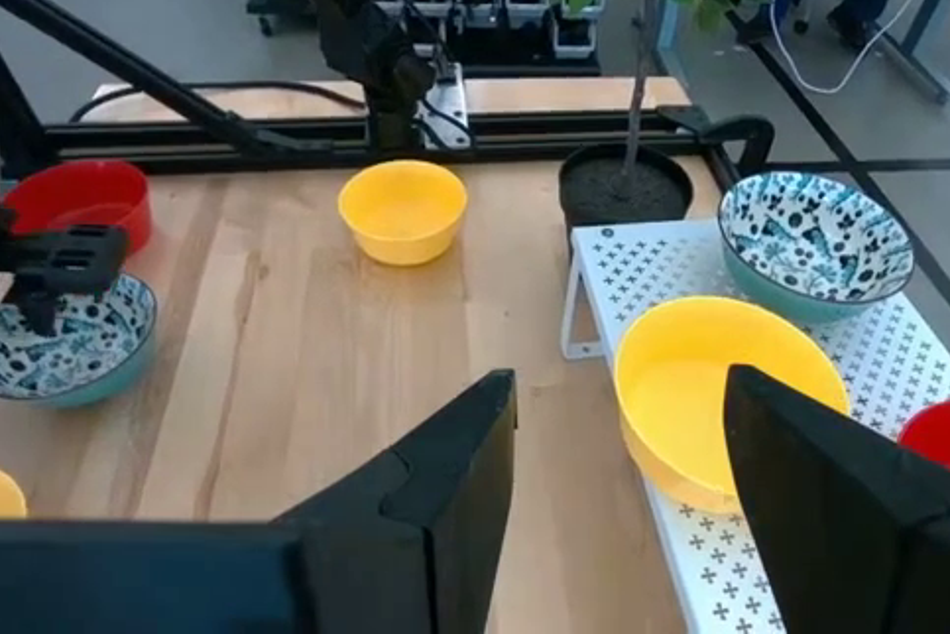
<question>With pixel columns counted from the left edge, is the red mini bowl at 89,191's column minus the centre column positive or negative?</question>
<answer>negative</answer>
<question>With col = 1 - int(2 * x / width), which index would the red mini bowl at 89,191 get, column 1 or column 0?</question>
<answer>column 1</answer>
